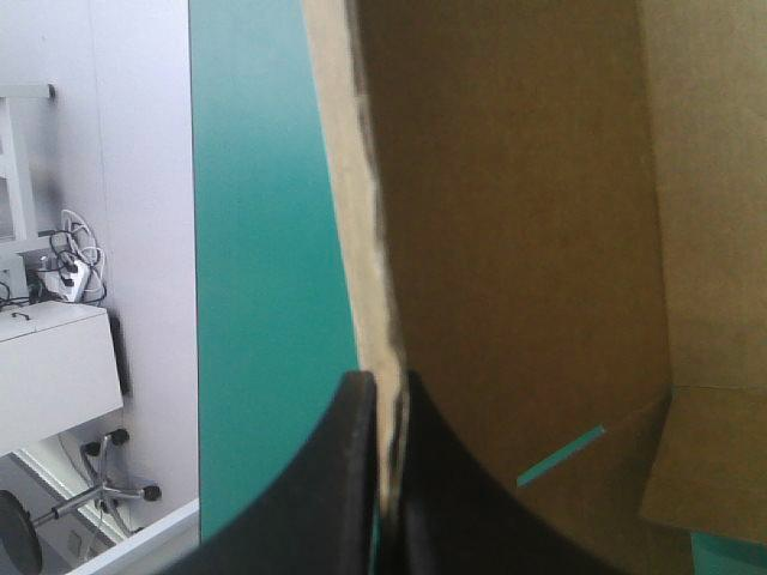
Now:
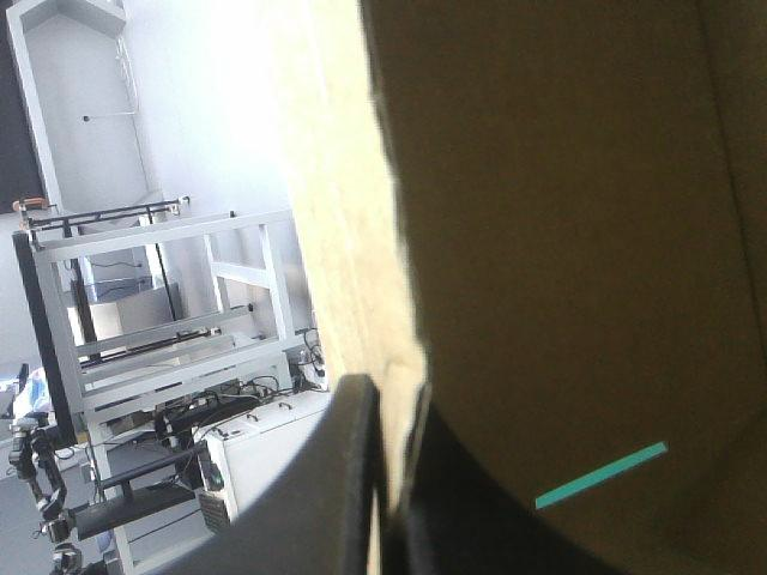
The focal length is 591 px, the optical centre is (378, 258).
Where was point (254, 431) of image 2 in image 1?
out of view
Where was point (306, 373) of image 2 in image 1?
[47, 281]
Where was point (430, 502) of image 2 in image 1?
on the gripper
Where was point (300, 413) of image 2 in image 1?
[41, 325]
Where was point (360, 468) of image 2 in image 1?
on the gripper
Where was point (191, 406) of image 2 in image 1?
out of view
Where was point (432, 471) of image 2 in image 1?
on the gripper
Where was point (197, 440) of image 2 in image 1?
out of view
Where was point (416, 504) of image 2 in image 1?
on the gripper
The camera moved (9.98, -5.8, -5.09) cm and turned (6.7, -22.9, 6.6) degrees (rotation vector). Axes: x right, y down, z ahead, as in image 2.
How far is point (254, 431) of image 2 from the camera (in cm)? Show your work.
Match in image 1: out of view, so can't triangulate
Estimated depth ≈ 300.5 cm
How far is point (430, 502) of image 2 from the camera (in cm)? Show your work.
Match in image 1: it moves with the camera, so can't triangulate
Estimated depth ≈ 7.3 cm
